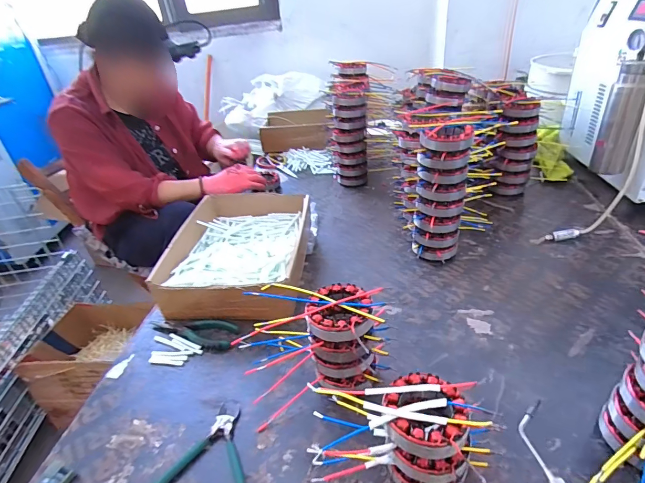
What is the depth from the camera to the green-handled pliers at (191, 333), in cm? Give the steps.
Edges: (154, 329), (239, 330)
Real size across the line of sight: about 14.6 cm
Size in pixels = sqrt((239 - 154)^2 + (330 - 329)^2) = 85 px
Focal length: about 370 px
Distance = focal length * real size / size in pixels = 370 * 14.6 / 85 = 63.6 cm
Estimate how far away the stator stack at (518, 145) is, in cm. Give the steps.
Edges: (524, 94), (509, 196)
Real size across the line of sight: about 24.5 cm
Size in pixels = sqrt((524 - 509)^2 + (196 - 94)^2) = 103 px
Distance = focal length * real size / size in pixels = 370 * 24.5 / 103 = 88.0 cm
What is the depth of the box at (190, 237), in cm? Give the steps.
Edges: (149, 276), (302, 276)
Real size across the line of sight: about 31.3 cm
Size in pixels = 302 - 149 = 153 px
Distance = focal length * real size / size in pixels = 370 * 31.3 / 153 = 75.7 cm
